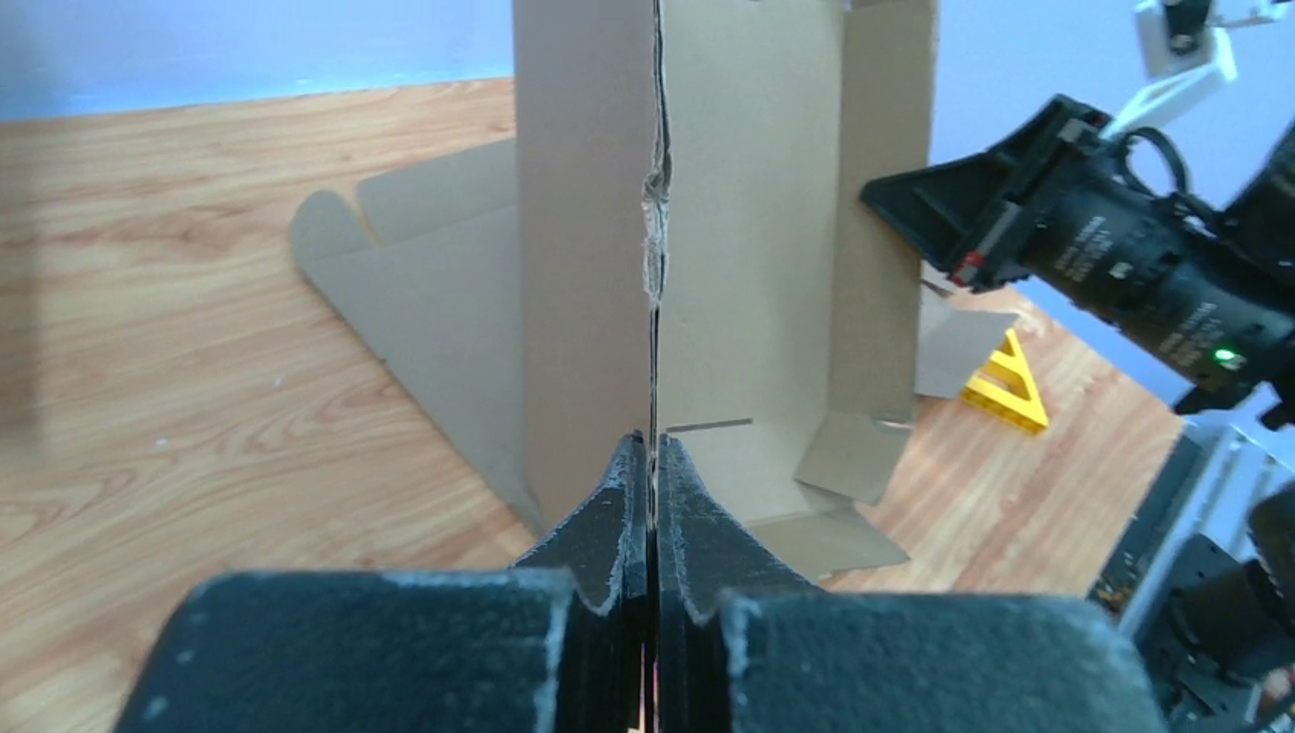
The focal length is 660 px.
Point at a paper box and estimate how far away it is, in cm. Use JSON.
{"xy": [568, 248], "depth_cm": 27.2}
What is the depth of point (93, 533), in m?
0.304
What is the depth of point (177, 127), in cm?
50.0
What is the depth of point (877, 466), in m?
0.392
